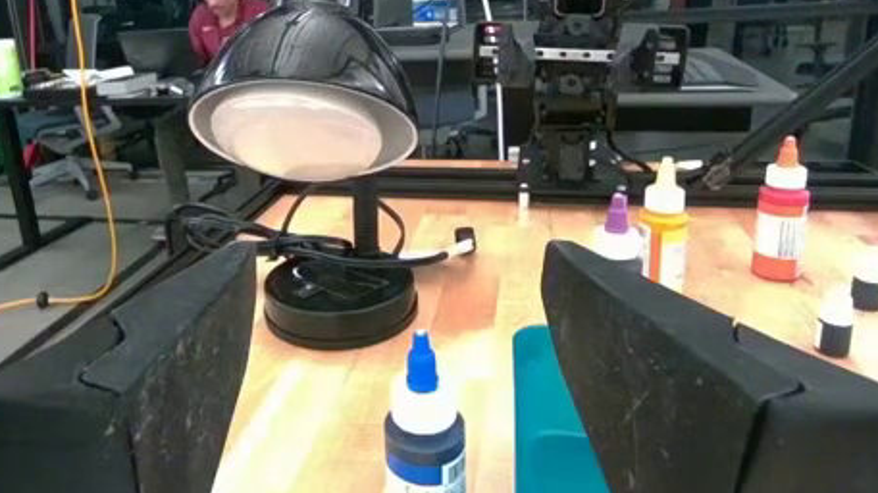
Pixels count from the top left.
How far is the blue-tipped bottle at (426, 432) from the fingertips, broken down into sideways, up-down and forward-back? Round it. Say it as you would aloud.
right by two centimetres, then down by fourteen centimetres, then forward by eleven centimetres
